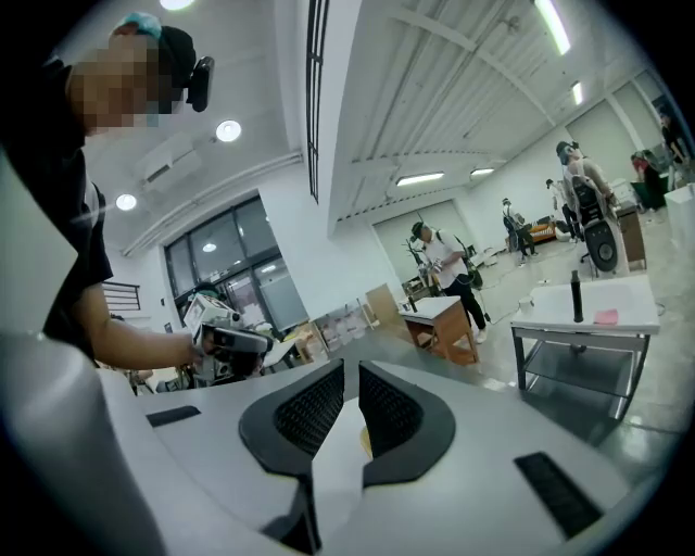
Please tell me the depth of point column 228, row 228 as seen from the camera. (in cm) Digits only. 371.4
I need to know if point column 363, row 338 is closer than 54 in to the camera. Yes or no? no
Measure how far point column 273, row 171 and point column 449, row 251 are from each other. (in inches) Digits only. 176.2
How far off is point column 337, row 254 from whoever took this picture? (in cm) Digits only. 383.6
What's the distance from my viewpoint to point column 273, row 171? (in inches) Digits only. 141.9
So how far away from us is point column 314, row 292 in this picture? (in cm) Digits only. 364.9
